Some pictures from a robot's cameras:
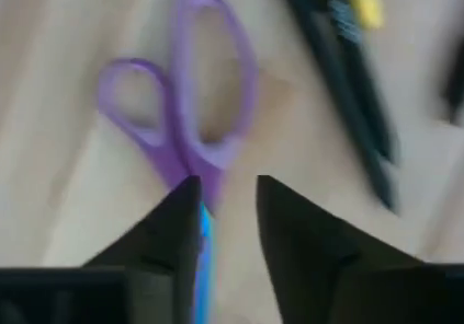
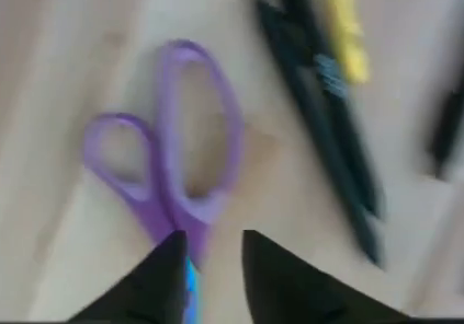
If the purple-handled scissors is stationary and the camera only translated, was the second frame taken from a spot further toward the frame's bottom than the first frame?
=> no
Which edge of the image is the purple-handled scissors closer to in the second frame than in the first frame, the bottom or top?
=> bottom
